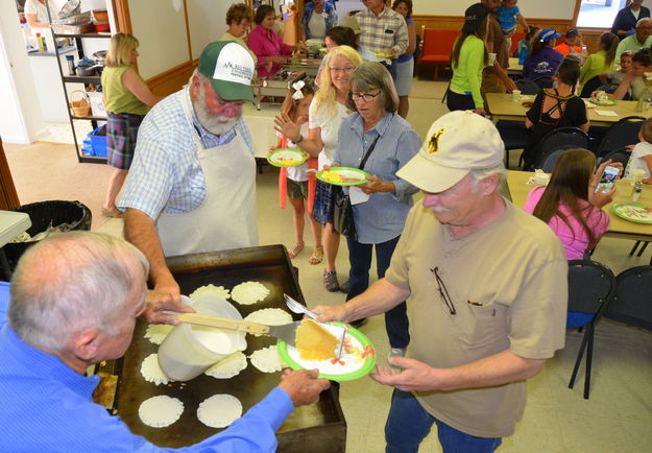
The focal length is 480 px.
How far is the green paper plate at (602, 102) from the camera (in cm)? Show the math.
Opposite edges: (588, 101), (616, 103)
Physical size: about 34.2 cm
Apparent size = sqrt((616 - 588)^2 + (103 - 101)^2) = 28 px
Depth = focal length * physical size / apparent size = 480 * 34.2 / 28 = 586.3 cm
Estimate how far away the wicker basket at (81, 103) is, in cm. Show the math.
Opposite edges: (80, 90), (80, 117)
Physical size: about 34.6 cm
Apparent size = 117 - 90 = 27 px
Depth = focal length * physical size / apparent size = 480 * 34.6 / 27 = 615.1 cm
